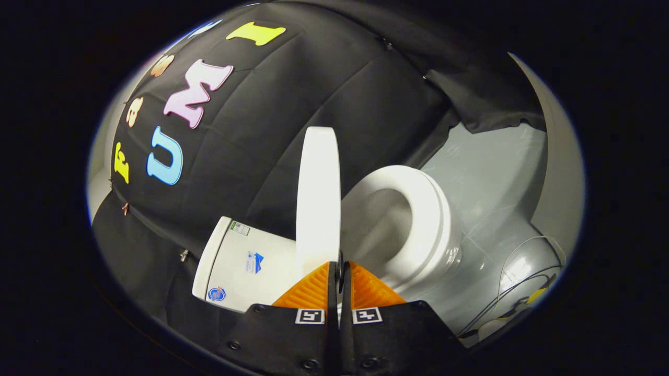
How much more remote from the camera is the spot at pixel column 386, row 112 than the tank at pixel column 245, row 261?

34.7 centimeters.

What depth does the camera see the spot at pixel column 250, row 188 at?

78.2 centimeters.

What's the depth to the spot at pixel column 217, row 148?

61.5 centimeters.

The spot at pixel column 217, row 148 and the tank at pixel column 245, row 261: distance?

59.0 centimeters.

What's the camera depth reading for the spot at pixel column 277, row 199?

87.8 centimeters.

